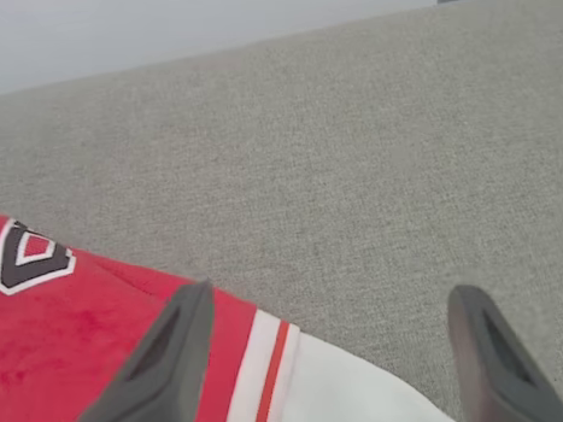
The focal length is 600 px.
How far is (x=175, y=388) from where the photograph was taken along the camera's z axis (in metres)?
0.086

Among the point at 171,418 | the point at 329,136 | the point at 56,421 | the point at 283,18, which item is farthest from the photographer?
the point at 283,18

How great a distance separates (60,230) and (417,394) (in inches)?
7.60

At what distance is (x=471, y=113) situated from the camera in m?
0.322

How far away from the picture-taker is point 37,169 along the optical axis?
346 mm

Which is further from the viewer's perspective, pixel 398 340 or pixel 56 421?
pixel 398 340

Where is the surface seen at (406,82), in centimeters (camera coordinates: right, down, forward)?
(7.4, -7.6, 34.9)

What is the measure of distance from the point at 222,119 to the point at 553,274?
199mm

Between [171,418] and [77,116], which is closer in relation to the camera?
[171,418]

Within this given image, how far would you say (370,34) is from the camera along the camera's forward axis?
400 mm

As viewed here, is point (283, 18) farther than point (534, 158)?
Yes

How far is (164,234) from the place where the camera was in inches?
11.62

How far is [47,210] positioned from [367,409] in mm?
200

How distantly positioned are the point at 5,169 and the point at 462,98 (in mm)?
262

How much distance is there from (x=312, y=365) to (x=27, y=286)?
10.2cm

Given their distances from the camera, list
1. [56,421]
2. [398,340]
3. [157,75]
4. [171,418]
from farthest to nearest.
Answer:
[157,75] > [398,340] > [56,421] > [171,418]

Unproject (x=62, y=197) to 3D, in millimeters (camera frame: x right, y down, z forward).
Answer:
(-115, -7, 326)

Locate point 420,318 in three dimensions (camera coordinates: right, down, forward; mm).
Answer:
(57, 44, 243)

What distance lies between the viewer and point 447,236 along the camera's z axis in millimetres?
268

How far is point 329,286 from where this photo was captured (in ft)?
0.855

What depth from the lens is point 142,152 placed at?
0.342m

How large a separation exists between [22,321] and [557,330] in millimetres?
195

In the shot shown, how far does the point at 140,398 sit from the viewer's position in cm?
8.2
